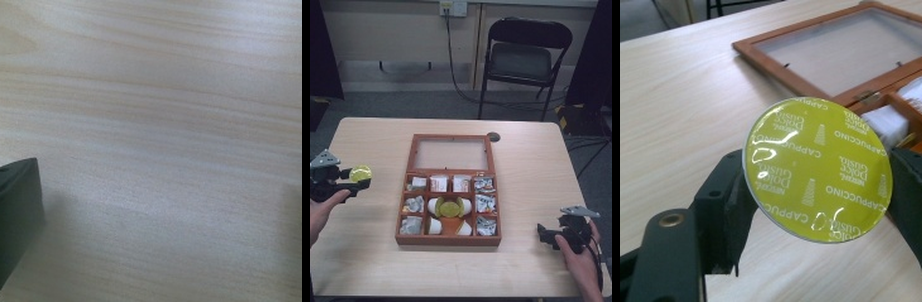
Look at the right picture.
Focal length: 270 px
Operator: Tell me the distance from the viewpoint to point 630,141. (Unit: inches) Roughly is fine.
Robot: roughly 11in
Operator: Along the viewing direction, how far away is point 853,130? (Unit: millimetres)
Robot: roughly 96mm
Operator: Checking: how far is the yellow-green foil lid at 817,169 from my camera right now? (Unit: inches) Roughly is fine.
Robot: roughly 3in
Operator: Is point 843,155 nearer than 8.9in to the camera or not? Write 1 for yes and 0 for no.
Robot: 1
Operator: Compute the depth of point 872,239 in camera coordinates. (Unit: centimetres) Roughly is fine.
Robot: roughly 21cm
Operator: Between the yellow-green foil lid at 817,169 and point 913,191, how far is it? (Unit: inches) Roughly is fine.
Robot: roughly 1in
